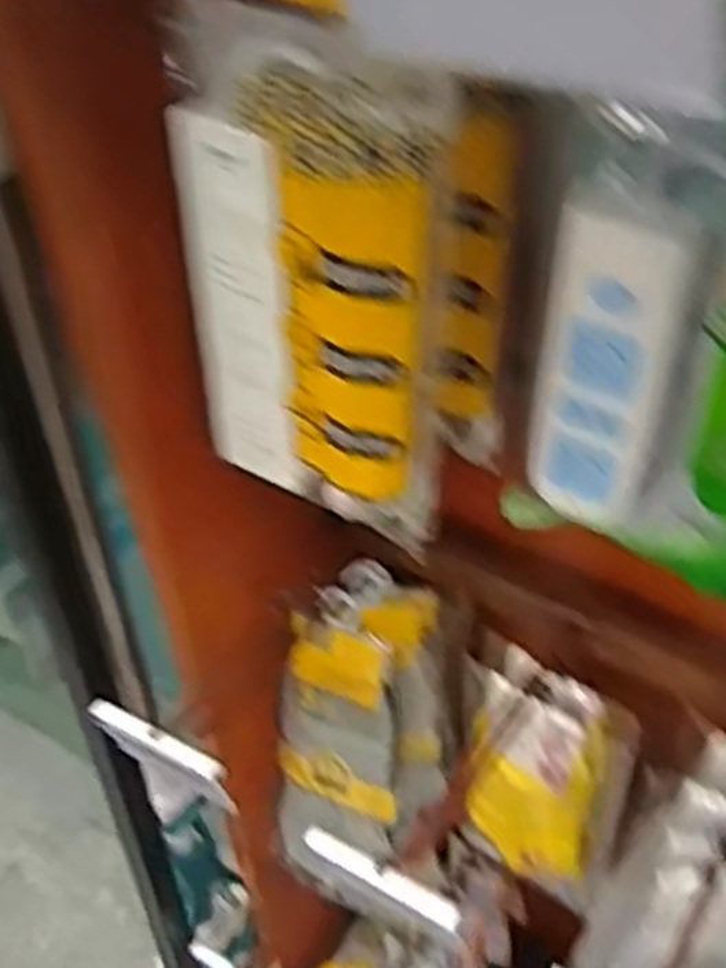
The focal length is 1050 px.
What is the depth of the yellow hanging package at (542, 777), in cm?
69.5
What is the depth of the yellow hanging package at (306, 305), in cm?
45.2
